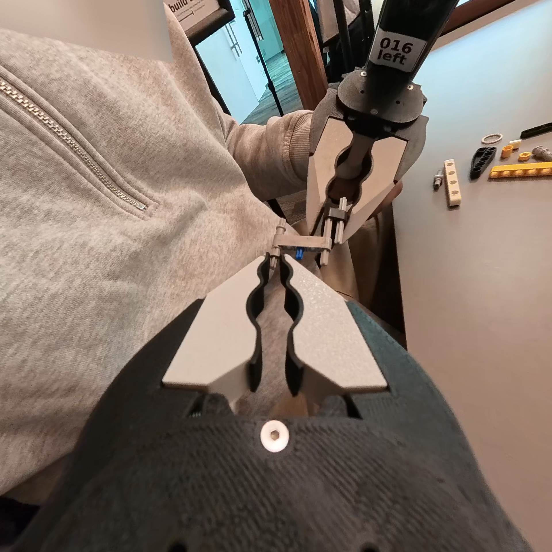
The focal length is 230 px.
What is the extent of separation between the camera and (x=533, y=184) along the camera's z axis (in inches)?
7.72

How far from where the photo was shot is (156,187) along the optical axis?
21.0cm

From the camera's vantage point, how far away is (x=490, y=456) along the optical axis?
0.116 m

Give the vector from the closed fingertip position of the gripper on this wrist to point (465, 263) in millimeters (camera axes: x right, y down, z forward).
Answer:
(148, 5, 28)

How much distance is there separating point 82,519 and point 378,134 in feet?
0.855

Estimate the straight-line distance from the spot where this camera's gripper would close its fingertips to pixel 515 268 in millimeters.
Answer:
169

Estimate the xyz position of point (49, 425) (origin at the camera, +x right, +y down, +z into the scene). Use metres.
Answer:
(-0.121, 0.080, 0.123)

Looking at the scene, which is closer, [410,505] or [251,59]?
[410,505]

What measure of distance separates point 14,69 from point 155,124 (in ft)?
0.271

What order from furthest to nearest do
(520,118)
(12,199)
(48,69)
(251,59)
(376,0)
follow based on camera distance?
(251,59)
(376,0)
(520,118)
(48,69)
(12,199)

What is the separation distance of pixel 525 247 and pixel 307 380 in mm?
205

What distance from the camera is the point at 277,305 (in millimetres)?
194

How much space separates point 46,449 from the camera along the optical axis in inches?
4.94

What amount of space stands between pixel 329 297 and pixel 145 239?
149mm

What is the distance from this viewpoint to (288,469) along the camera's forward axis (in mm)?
45

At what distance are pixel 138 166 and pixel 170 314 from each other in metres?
0.128

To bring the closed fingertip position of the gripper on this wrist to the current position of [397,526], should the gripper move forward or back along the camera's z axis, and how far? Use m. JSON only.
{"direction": "back", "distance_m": 0.114}

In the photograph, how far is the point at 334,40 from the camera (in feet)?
5.772

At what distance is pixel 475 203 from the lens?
0.210 m

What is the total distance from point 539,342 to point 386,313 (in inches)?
3.61

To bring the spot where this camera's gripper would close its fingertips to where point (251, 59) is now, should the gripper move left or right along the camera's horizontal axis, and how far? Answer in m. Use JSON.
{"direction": "left", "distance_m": 0.430}

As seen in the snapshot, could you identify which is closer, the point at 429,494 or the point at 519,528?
the point at 429,494

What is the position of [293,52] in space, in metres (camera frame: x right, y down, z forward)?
(0.107, -1.394, 1.443)

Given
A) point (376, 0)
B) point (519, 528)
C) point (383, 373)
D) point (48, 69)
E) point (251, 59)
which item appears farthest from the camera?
point (251, 59)

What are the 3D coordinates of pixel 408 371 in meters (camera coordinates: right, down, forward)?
(0.039, 0.028, 0.068)

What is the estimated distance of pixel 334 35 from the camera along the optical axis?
1.732 meters

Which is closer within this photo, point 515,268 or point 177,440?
point 177,440
